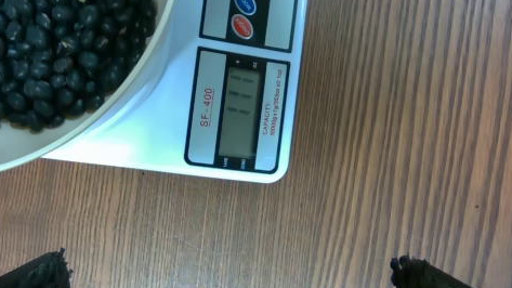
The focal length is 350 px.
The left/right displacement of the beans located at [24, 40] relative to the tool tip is 10.2 cm left.
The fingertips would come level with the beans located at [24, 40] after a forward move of 10.0 cm.
